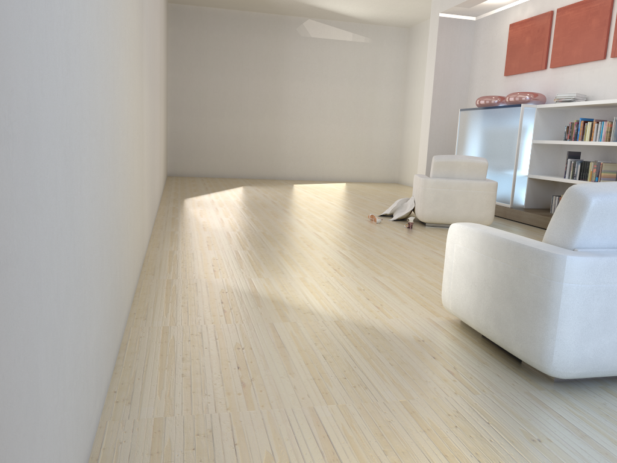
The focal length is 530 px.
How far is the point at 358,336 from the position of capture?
268cm

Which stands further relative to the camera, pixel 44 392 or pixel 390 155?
pixel 390 155

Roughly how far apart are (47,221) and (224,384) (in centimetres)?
122

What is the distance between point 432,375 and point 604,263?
82 cm

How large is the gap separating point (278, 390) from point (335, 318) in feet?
3.03

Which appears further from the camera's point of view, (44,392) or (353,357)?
(353,357)

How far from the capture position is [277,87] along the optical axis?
11.9m

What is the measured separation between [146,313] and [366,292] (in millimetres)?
1381

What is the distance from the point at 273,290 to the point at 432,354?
1.23 metres

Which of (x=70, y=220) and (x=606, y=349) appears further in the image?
(x=606, y=349)

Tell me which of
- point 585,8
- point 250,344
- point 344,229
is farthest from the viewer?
point 585,8

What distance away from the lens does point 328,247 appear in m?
4.85

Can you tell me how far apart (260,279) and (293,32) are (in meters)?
9.38

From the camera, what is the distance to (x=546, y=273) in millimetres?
2144

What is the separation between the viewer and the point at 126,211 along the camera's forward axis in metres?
2.64

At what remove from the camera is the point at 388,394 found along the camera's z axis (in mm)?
2082

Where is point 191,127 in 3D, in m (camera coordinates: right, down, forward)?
(-2.54, -2.26, 11.63)

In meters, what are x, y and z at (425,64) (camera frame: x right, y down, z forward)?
(2.52, -3.58, 11.48)

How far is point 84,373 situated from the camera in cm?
150

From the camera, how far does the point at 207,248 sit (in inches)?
180

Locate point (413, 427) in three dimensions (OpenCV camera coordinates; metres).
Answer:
(0.36, 0.68, 1.85)

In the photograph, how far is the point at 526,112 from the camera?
7.15 metres

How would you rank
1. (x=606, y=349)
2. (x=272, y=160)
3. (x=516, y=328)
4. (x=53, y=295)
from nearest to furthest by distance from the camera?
(x=53, y=295) < (x=606, y=349) < (x=516, y=328) < (x=272, y=160)
